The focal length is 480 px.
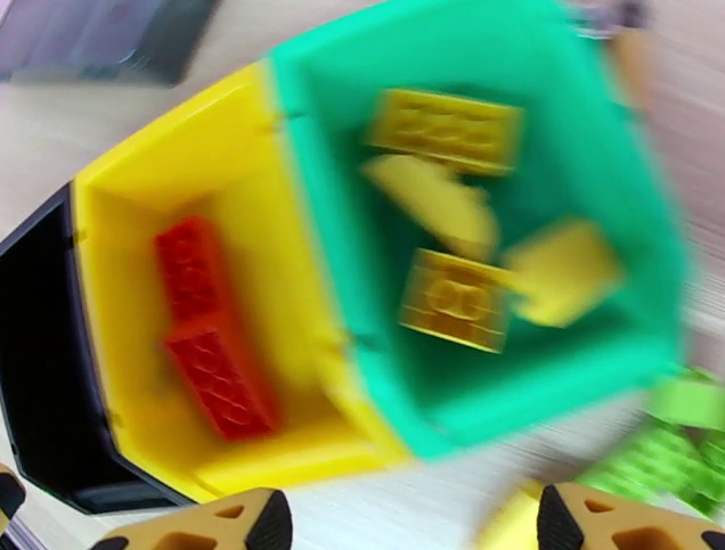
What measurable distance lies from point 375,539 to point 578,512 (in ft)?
0.625

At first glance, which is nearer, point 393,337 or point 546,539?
point 546,539

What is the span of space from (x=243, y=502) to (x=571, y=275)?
0.507ft

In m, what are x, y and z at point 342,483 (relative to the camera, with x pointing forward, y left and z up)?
(0.238, 0.012, -0.110)

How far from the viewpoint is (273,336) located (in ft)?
0.827

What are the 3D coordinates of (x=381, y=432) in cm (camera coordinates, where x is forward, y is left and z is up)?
(17.7, -0.7, -6.0)

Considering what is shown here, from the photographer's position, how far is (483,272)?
7.34 inches

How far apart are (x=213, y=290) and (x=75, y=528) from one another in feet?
0.884

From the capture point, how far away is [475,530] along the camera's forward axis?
216mm

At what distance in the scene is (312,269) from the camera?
0.168 metres

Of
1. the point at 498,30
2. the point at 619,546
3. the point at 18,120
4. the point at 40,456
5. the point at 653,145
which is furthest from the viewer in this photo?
the point at 18,120

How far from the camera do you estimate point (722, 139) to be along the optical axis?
19.4 centimetres

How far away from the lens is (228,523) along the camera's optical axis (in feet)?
0.244

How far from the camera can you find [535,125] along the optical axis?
0.222 meters

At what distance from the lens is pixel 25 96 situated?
1.192ft

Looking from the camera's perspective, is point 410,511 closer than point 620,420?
No

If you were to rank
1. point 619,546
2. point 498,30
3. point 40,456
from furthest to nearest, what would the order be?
point 40,456 → point 498,30 → point 619,546

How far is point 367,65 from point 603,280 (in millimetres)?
137

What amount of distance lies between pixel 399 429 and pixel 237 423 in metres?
0.096

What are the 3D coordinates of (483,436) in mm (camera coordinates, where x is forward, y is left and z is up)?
(187, -49, -67)

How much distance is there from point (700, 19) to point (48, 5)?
0.496 metres

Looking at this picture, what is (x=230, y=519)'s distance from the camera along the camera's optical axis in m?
0.075

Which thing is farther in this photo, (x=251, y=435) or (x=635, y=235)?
(x=251, y=435)
